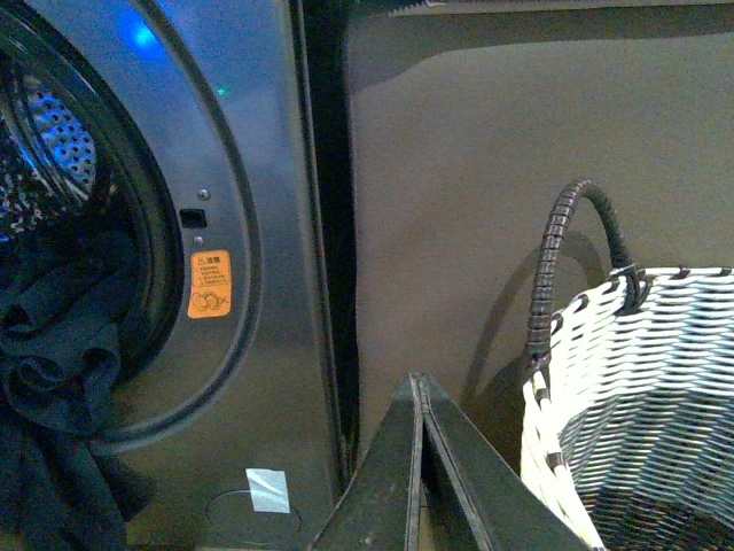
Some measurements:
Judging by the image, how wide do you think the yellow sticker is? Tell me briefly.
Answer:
The breadth of the yellow sticker is about 3.4 cm.
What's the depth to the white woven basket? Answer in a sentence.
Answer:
The white woven basket has a depth from the camera of 39.9 cm.
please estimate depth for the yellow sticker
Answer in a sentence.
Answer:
Along the camera's viewing axis, the yellow sticker is 36.9 cm out.
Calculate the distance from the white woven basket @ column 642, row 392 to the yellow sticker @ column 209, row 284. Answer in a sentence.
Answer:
The actual distance between the white woven basket and the yellow sticker is close to 38.4 cm.
